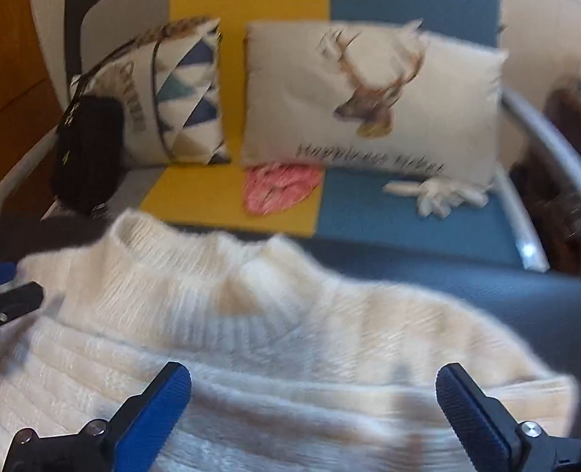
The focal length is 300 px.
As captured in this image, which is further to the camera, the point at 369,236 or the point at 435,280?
the point at 369,236

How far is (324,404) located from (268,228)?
39.0 cm

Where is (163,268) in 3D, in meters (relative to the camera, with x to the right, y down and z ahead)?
(-0.083, 0.019, 0.182)

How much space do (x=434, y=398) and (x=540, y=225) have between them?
98.7 centimetres

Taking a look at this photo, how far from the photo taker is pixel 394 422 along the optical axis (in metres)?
0.103

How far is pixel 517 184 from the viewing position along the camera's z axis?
2.916 feet

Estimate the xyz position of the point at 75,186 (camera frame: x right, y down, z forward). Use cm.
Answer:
(-49.8, -13.2, 56.2)

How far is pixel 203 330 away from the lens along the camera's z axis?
15.0cm

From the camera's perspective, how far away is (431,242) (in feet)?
1.435

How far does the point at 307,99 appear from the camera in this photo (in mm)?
493

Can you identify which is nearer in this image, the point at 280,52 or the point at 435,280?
the point at 435,280

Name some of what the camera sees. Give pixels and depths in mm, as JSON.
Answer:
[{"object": "cream knitted sweater", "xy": [280, 339], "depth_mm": 144}]

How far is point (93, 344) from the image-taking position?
0.131 metres

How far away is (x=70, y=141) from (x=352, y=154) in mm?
642

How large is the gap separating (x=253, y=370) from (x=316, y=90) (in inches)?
18.73

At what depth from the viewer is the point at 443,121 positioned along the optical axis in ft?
1.493

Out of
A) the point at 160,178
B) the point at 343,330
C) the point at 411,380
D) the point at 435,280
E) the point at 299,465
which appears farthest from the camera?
the point at 160,178

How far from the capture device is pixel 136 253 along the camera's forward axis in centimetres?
18.4
